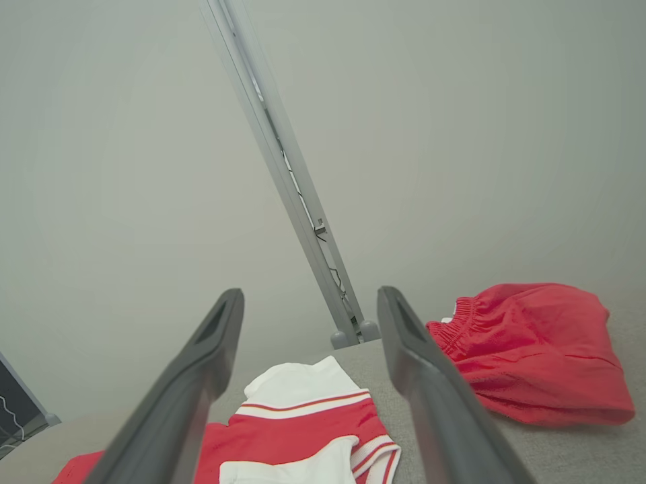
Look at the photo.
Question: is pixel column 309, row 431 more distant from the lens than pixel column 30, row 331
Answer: no

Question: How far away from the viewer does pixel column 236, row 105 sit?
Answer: Roughly 631 millimeters from the viewpoint.

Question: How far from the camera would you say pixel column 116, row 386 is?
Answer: Approximately 895 millimeters.

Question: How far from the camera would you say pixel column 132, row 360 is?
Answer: Around 860 millimeters.

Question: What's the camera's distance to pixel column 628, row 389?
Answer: I'd estimate 241 millimeters.

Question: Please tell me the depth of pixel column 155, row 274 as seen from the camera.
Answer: 772 millimeters from the camera.

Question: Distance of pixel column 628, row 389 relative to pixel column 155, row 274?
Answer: roughly 820 millimeters

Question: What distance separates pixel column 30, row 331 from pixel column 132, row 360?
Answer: Best guess: 311 millimeters.

